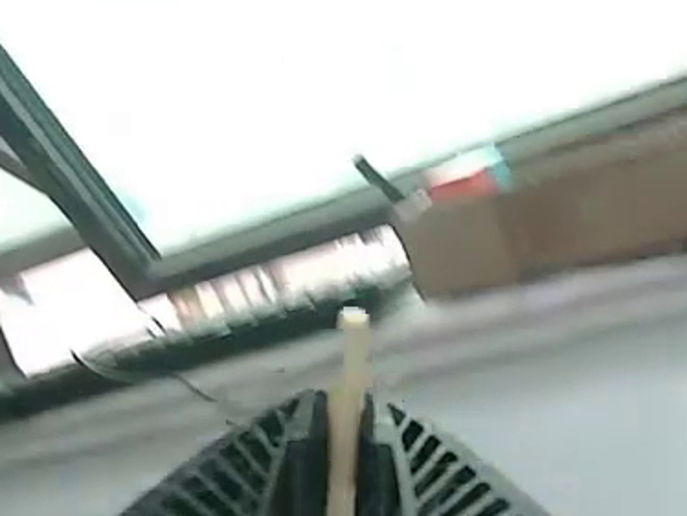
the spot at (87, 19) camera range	89.7 centimetres.
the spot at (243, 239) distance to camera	91.2 centimetres.
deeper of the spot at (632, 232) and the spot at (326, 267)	The spot at (326, 267).
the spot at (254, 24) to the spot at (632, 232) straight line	53.5 centimetres.
